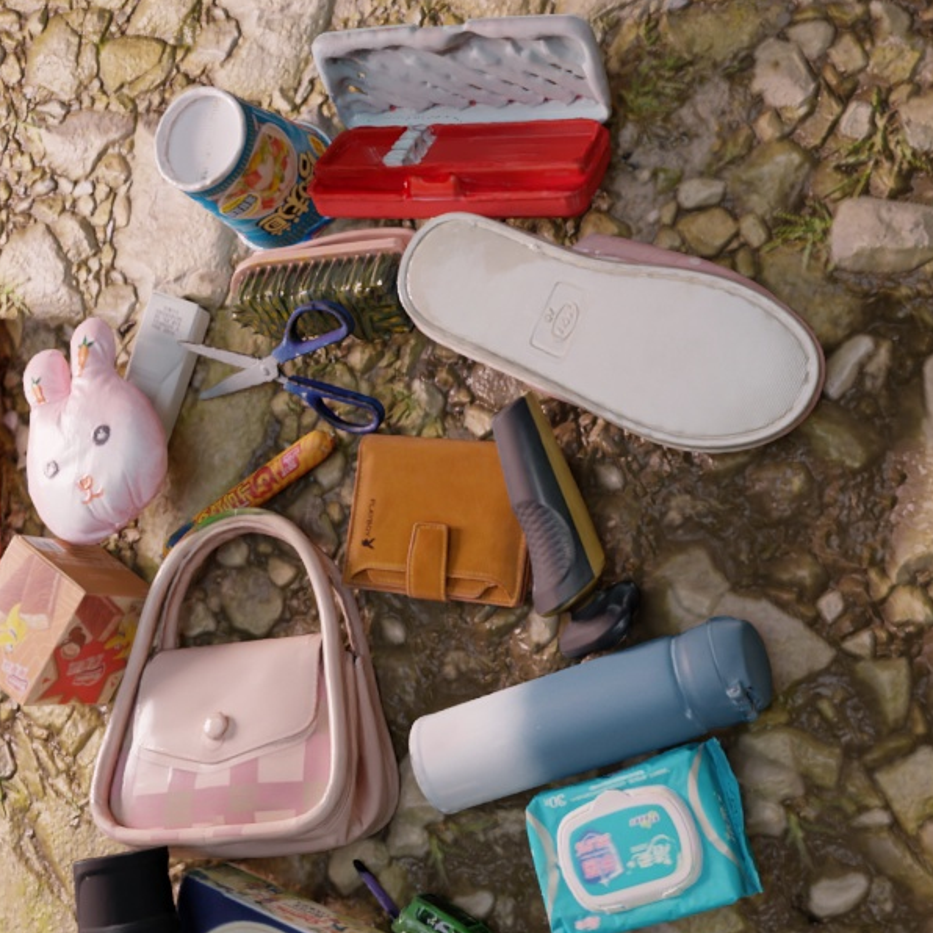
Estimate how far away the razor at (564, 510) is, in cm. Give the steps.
Edge pixels: (495, 417), (616, 646)
Real span across the view ≈ 15.8 cm
Span in the image = √((616 - 495)² + (646 - 417)²) = 259 px
Focal length ≈ 1440 px
Distance = focal length · real span / span in the image = 1440 · 15.8 / 259 = 87.8 cm
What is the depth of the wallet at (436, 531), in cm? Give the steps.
Edge pixels: (343, 556), (528, 556)
Real span across the view ≈ 12.1 cm
Span in the image = 528 - 343 = 185 px
Distance = focal length · real span / span in the image = 1440 · 12.1 / 185 = 94.2 cm
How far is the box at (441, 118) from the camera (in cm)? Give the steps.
Edge pixels: (320, 159), (610, 159)
Real span across the view ≈ 18.5 cm
Span in the image = 610 - 320 = 290 px
Distance = focal length · real span / span in the image = 1440 · 18.5 / 290 = 91.9 cm
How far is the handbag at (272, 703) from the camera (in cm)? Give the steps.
Edge pixels: (248, 508), (248, 858)
Real span across the view ≈ 23.5 cm
Span in the image = 858 - 508 = 350 px
Distance = focal length · real span / span in the image = 1440 · 23.5 / 350 = 96.7 cm
